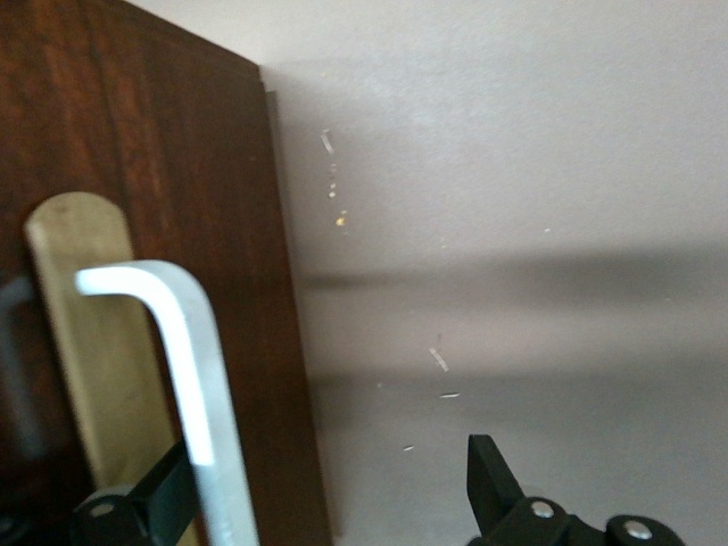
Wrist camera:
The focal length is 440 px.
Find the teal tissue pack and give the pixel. Not in view.
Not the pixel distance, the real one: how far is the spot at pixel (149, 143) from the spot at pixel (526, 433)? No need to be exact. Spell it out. Twenty-four centimetres.
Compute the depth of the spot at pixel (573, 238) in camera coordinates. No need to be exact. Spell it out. Twenty-three centimetres.
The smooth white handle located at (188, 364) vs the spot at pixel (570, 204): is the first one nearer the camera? Yep.
